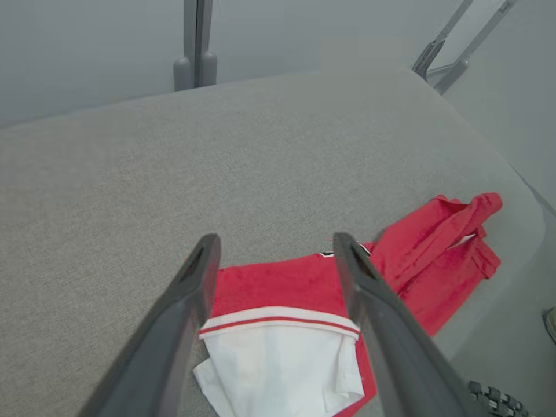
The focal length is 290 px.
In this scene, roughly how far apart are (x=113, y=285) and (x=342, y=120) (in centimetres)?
40.1

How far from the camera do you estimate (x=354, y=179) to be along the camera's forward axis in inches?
16.10

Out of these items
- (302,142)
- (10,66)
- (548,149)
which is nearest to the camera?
(302,142)

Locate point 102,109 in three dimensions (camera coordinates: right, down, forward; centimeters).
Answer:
(-23.4, -13.1, 37.7)

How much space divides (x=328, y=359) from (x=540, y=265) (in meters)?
1.22

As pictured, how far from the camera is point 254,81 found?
1.609ft

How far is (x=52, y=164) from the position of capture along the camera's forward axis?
1.030 ft

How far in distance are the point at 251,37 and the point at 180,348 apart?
0.79 meters

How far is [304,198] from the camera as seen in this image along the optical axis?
36.9cm

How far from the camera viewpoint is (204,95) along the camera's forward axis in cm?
43.8

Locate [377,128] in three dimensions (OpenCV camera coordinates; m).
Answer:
(0.173, -0.138, 0.490)

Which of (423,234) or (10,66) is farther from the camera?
(10,66)

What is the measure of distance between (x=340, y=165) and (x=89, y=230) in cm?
31.9

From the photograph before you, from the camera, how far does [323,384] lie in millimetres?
270

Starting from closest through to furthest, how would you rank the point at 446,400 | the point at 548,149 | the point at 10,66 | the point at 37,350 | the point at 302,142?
the point at 446,400
the point at 37,350
the point at 302,142
the point at 10,66
the point at 548,149

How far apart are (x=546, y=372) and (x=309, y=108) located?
1140 millimetres

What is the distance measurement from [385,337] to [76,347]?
0.886 ft

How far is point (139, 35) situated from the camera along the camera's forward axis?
1.799 ft

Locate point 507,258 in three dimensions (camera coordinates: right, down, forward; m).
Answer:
(0.375, 0.081, 0.452)

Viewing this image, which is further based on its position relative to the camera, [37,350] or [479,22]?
[479,22]

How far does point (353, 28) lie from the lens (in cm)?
85.2

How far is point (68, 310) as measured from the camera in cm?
24.7

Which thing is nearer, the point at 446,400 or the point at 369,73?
the point at 446,400
